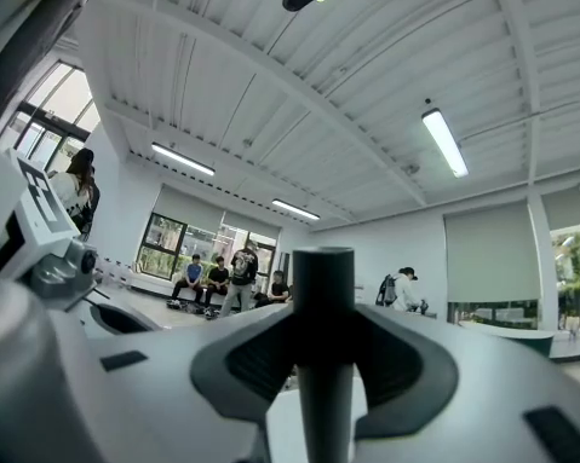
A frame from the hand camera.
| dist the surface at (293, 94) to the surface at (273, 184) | 2.0 m |
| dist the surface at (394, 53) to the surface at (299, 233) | 5.0 m |
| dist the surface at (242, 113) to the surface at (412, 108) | 2.1 m |
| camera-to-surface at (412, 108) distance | 1.4 m |
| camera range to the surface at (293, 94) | 1.5 m |
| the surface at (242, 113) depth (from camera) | 2.1 m |
